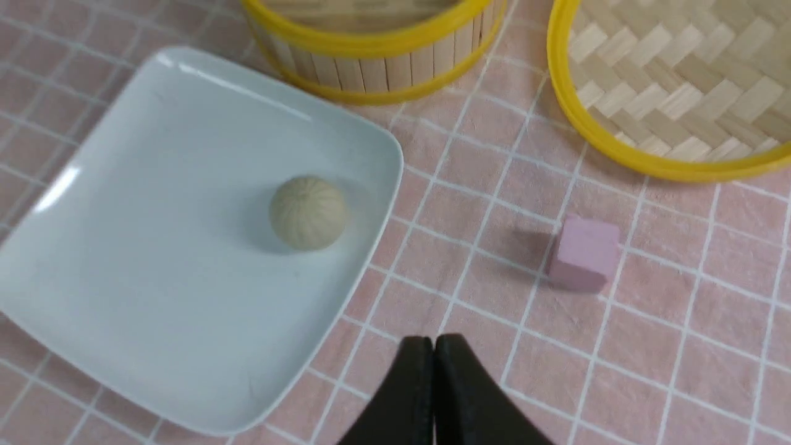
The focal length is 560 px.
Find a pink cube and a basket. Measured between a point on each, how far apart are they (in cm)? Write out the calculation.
Pink cube: at (583, 264), depth ~ 35.3 cm
Basket: at (366, 51), depth ~ 40.2 cm
Gap across the image ~ 20.5 cm
Depth gap = 40.2 - 35.3 = 4.9 cm
Total distance = sqrt(gap across the image**2 + depth gap**2) = sqrt(20.5**2 + 4.9**2) = 21.1 cm
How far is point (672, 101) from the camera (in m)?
0.42
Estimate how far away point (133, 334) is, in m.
0.39
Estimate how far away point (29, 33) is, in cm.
52.0
